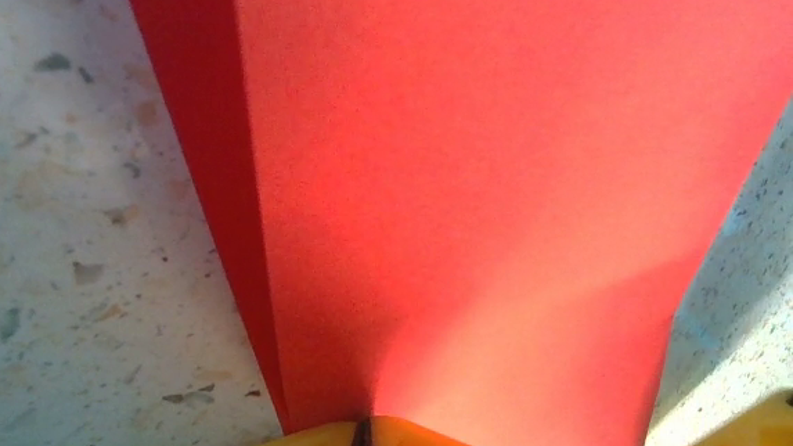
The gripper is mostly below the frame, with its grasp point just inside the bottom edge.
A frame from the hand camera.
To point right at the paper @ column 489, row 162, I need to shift 1 inch to the right and 2 inches up.
